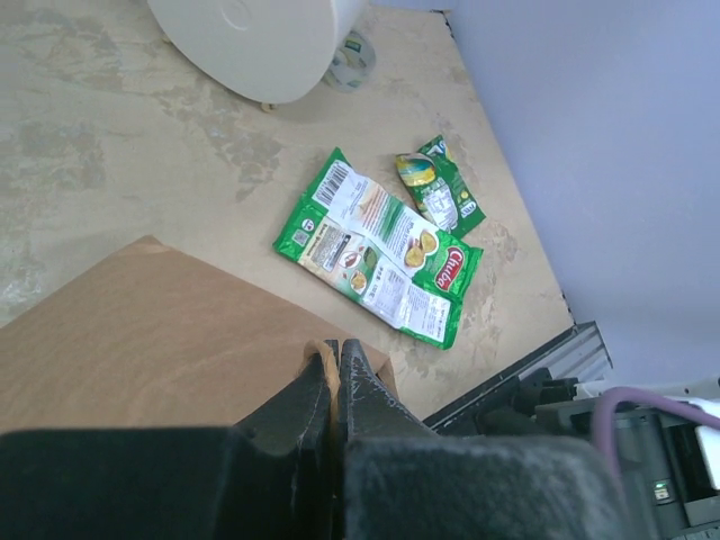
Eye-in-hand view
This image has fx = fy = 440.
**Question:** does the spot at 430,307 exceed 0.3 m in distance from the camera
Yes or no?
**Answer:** yes

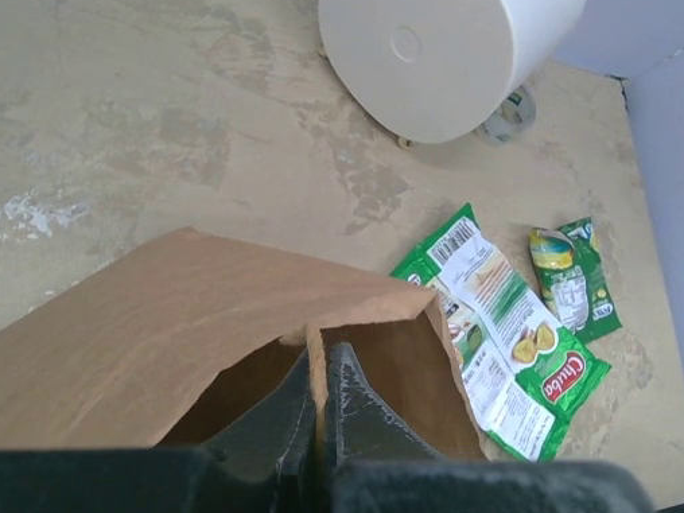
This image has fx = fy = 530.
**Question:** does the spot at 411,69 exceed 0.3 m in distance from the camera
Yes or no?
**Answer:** yes

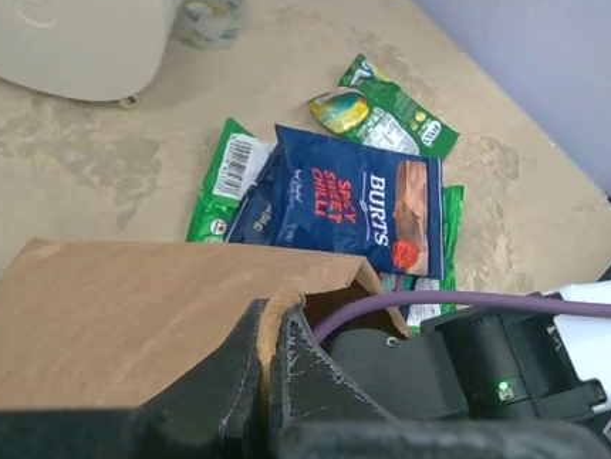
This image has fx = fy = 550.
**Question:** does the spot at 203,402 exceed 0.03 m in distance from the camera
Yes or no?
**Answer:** yes

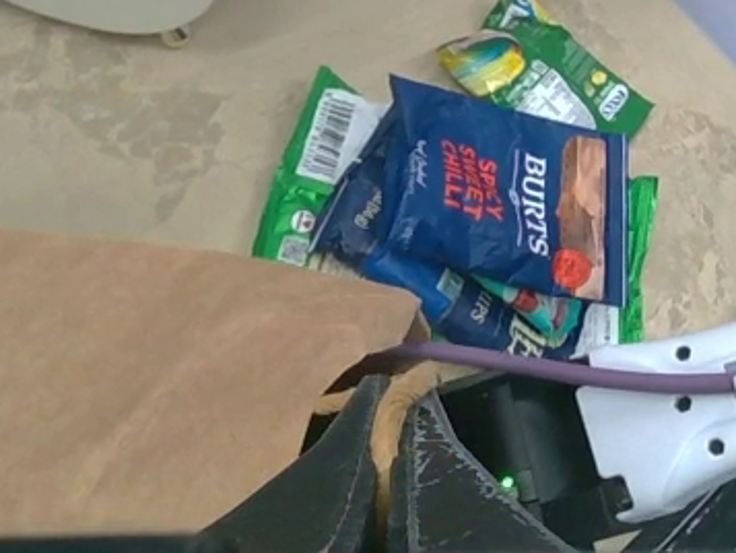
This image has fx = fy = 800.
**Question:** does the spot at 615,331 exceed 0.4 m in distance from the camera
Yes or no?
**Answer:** yes

